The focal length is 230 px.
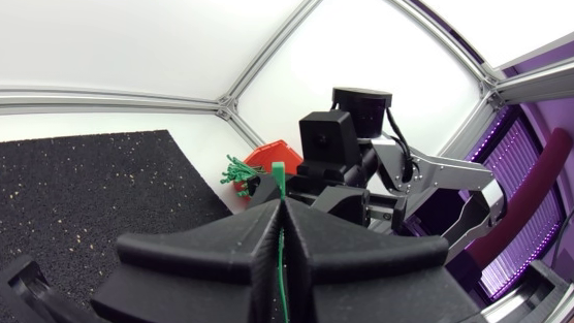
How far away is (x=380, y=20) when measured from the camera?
2.180 feet

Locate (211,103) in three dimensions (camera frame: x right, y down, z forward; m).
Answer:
(-0.270, -0.202, 0.783)

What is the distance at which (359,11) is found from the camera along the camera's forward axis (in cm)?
68.1

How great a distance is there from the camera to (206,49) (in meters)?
0.588

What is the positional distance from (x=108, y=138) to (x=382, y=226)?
0.818 m

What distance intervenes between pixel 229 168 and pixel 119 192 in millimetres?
220

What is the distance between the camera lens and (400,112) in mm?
701

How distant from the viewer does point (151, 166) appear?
0.407 m

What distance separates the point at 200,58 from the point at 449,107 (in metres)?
0.815

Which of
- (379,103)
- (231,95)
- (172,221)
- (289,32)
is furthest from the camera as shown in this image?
(231,95)

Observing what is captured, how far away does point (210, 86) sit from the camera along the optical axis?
74.2 cm

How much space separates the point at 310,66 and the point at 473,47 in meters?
0.590

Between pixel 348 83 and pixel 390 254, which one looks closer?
pixel 390 254

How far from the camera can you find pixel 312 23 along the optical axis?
2.434 feet

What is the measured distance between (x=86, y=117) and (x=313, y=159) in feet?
1.538

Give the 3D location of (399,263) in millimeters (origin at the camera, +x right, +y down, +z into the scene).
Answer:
(22, 20, 39)

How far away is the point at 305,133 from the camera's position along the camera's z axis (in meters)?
0.216

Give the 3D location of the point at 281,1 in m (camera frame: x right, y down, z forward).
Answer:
(-0.016, -0.515, 0.631)

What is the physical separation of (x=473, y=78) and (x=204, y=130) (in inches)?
36.85

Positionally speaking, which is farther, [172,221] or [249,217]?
[172,221]

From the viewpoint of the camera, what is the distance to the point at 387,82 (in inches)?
27.48

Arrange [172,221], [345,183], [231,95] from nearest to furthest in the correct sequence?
[345,183], [172,221], [231,95]

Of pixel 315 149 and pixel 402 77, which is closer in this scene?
pixel 315 149
